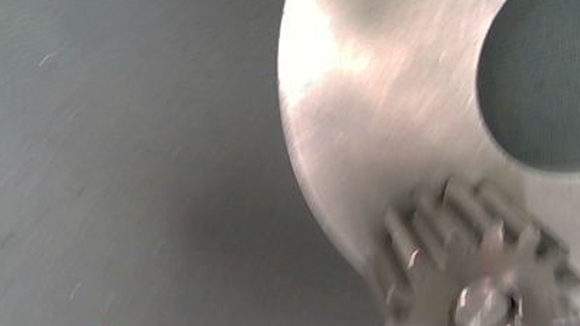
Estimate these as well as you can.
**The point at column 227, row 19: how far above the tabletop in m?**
0.000 meters

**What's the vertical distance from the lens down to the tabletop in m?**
0.125 meters

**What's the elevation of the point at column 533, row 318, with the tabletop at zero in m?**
0.030 meters

